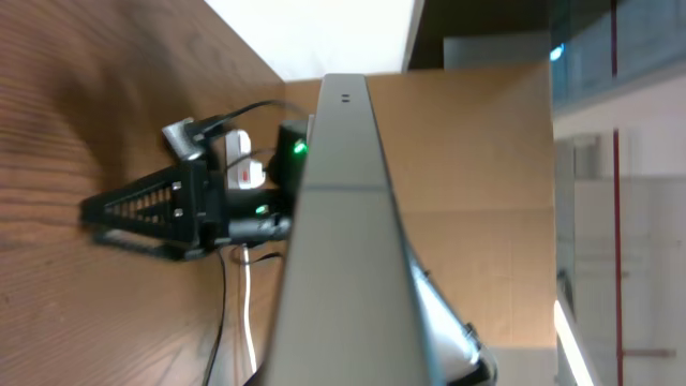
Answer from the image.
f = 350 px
Which sits in front relative to the camera, the spot at (358, 48) or the spot at (98, 296)? Tell me briefly.
The spot at (98, 296) is closer to the camera.
what depth is the spot at (368, 29) at
Measure in centimetres. No need to be exact. Tell me briefly.
The spot at (368, 29) sits about 75 centimetres away.
The spot at (408, 203) — depth? Measure in centimetres. No need to be exact. Tell me briefly.
It's roughly 108 centimetres from the lens.
